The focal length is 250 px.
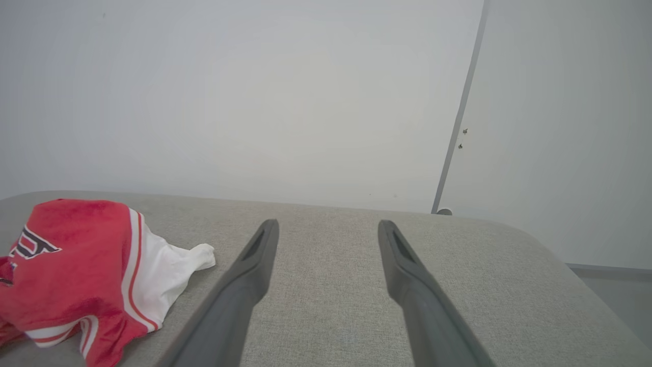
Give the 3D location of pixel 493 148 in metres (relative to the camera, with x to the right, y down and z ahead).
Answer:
(0.395, -0.083, 0.577)

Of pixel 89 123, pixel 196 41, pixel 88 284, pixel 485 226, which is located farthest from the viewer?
pixel 89 123

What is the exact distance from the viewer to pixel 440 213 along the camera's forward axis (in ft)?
2.158

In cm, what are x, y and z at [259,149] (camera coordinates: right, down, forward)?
(-15.9, -8.4, 61.0)

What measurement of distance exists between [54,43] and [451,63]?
0.879 m

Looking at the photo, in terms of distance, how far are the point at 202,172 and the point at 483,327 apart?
0.645 m

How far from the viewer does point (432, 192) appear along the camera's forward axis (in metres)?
0.625

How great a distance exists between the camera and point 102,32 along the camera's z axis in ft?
1.699

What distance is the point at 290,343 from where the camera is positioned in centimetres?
22.7

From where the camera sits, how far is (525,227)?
66.2cm

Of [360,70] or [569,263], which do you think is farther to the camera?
[569,263]

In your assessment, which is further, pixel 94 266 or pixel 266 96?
pixel 266 96

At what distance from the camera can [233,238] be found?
35.7 cm

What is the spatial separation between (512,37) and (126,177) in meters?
0.964

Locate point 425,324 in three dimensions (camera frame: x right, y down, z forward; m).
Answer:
(0.027, 0.038, 0.067)

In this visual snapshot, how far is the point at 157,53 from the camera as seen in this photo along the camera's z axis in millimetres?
531

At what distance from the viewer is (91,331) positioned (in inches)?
7.72

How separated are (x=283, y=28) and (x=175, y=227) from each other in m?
0.421

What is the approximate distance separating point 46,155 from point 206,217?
651mm

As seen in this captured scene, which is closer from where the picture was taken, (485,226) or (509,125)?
(485,226)

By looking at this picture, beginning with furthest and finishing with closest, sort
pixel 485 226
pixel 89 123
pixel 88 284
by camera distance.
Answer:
pixel 89 123, pixel 485 226, pixel 88 284

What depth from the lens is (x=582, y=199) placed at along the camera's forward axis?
61.0 centimetres

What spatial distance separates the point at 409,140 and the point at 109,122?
0.733m
